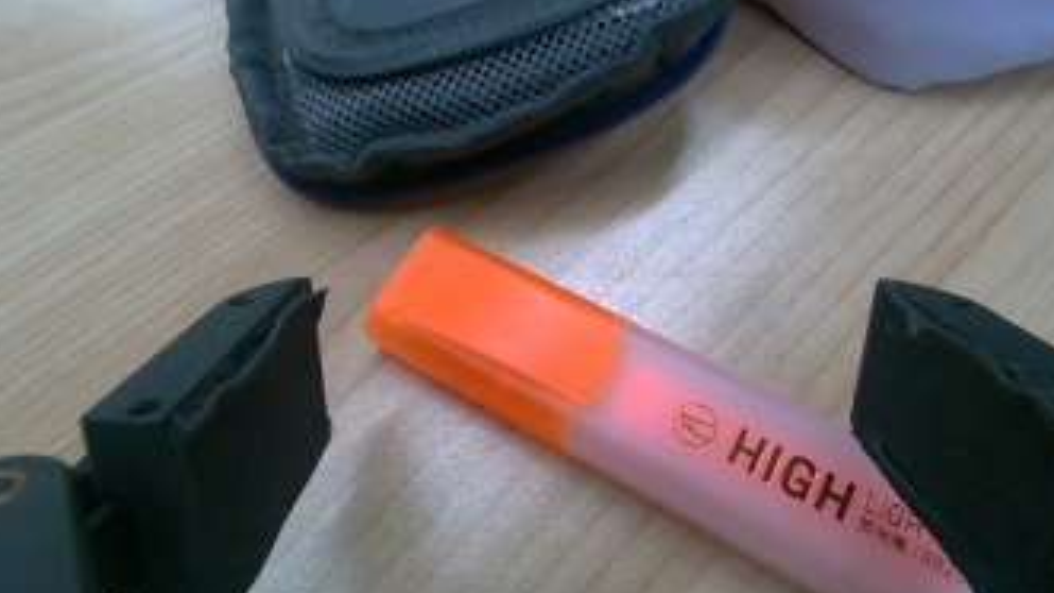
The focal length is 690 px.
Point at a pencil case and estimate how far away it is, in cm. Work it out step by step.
Pixel: (431, 62)
Opposite edges: (234, 74), (689, 74)
Span in pixels = 689 - 234 = 455 px
Physical span ≈ 9.1 cm
Depth = focal length * physical span / span in pixels = 690 * 9.1 / 455 = 13.8 cm
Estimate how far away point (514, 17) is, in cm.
12.9
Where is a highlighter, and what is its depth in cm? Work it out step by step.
Pixel: (746, 463)
Opposite edges: (718, 536), (793, 403)
Span in pixels = sqrt((793 - 718)^2 + (536 - 403)^2) = 153 px
Physical span ≈ 2.4 cm
Depth = focal length * physical span / span in pixels = 690 * 2.4 / 153 = 10.8 cm
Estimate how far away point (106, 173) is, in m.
0.143
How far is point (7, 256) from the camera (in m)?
0.135
